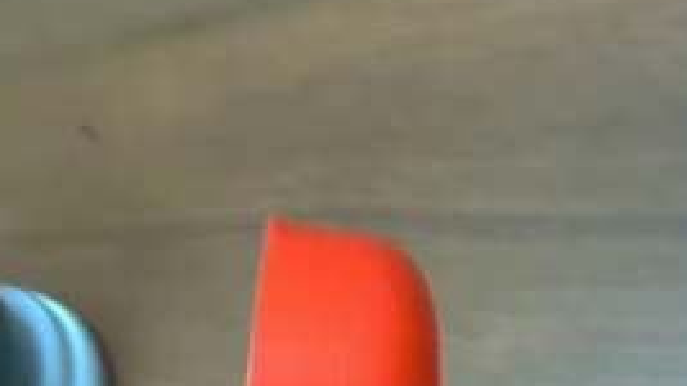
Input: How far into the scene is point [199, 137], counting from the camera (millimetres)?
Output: 492
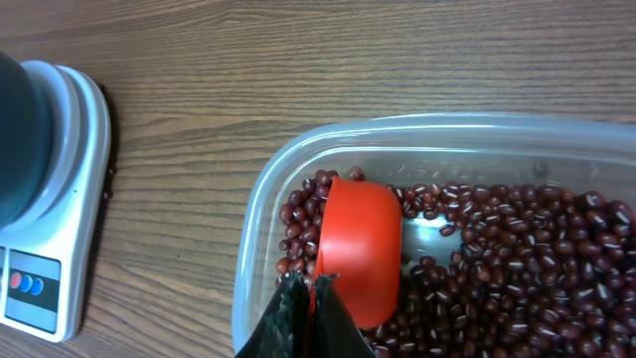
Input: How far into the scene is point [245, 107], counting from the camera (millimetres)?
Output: 232
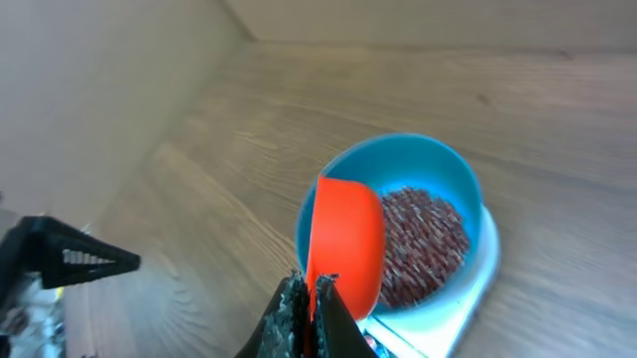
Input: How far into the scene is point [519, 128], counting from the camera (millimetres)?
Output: 360
